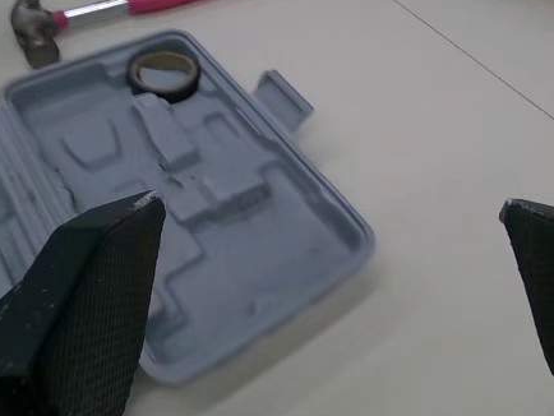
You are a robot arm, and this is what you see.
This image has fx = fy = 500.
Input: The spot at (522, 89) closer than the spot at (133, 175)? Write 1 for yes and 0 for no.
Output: 0
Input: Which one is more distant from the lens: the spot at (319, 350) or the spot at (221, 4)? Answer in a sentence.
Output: Of the spot at (319, 350) and the spot at (221, 4), the one farther from the camera is the spot at (221, 4).
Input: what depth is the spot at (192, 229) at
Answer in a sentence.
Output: Seen from the camera, the spot at (192, 229) lies at a depth of 248 millimetres.
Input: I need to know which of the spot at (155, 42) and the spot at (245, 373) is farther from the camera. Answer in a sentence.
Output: Comparing the spot at (245, 373) and the spot at (155, 42), the more distant object is the spot at (155, 42).
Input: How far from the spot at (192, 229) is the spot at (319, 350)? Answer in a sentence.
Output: Measured point to point, the spot at (319, 350) and the spot at (192, 229) are 84 millimetres apart.
